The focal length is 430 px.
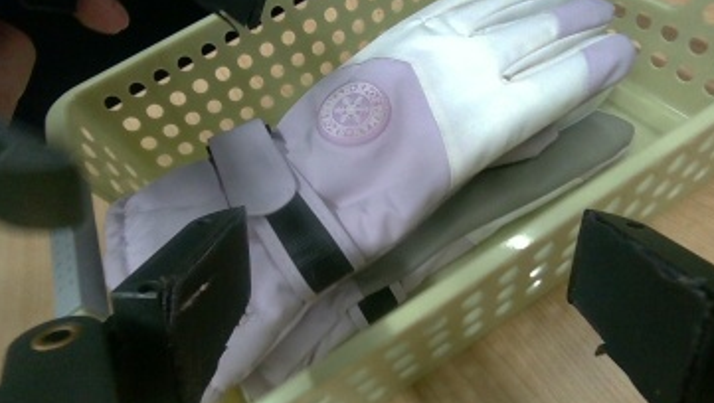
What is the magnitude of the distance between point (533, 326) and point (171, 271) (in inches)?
6.24

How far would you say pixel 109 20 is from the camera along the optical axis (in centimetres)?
15.2

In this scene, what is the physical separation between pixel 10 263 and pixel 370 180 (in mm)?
262

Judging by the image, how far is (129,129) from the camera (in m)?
0.250

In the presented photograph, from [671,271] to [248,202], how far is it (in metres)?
0.130

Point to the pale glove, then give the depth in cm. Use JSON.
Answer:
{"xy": [414, 145], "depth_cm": 16.6}

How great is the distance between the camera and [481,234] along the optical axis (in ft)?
0.650

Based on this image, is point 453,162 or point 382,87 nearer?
point 453,162

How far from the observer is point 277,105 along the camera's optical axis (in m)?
0.287

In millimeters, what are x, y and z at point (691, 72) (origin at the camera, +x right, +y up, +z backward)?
(168, 65, -212)

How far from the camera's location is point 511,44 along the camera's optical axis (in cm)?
18.0

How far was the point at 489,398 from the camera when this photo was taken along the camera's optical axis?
0.168 metres

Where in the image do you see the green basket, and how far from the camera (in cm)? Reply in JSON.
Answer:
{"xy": [552, 224], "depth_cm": 11.8}

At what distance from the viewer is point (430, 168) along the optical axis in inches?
6.25

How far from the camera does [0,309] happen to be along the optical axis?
258 mm

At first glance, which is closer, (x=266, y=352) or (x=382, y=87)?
(x=266, y=352)

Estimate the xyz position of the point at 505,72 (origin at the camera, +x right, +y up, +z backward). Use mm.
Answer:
(60, 52, -173)

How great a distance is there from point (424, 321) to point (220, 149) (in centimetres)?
11.6

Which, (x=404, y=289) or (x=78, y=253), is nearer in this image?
(x=78, y=253)
